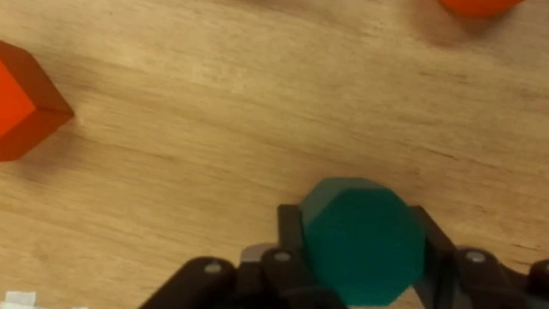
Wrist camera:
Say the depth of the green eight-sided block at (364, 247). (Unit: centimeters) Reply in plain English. From the lens, the green eight-sided block at (364, 247) is about 13.9 cm away.
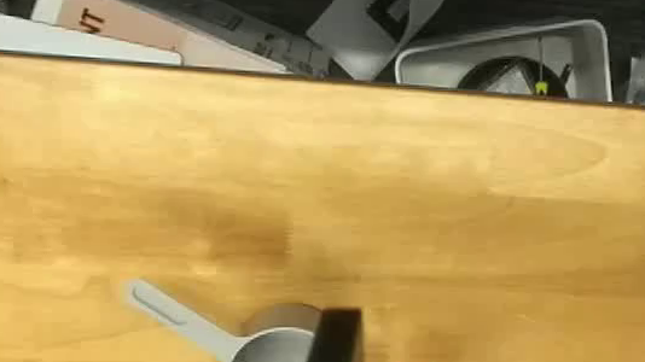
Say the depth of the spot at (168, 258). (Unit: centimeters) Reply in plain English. From the lens, the spot at (168, 258) is about 66.0 cm away.
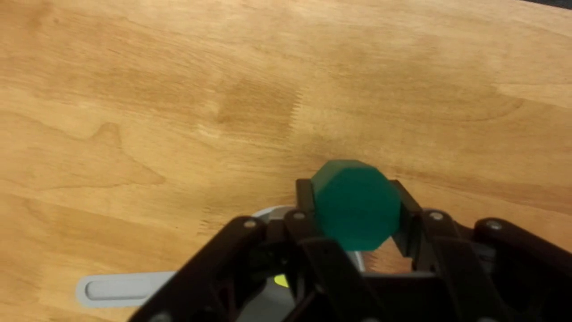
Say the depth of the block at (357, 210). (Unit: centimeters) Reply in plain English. From the lens, the block at (357, 210) is about 14.0 cm away.
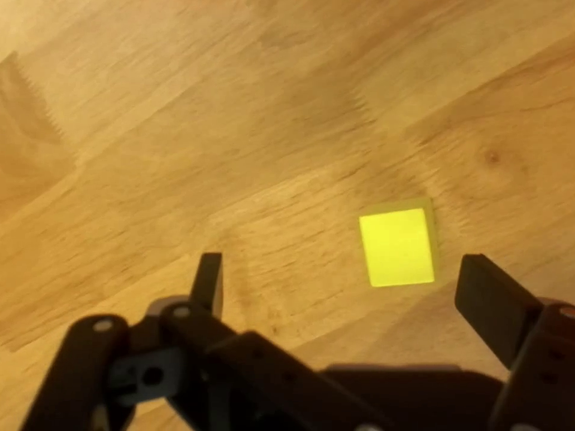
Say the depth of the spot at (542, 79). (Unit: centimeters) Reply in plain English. From the lens, the spot at (542, 79) is about 20.1 cm away.
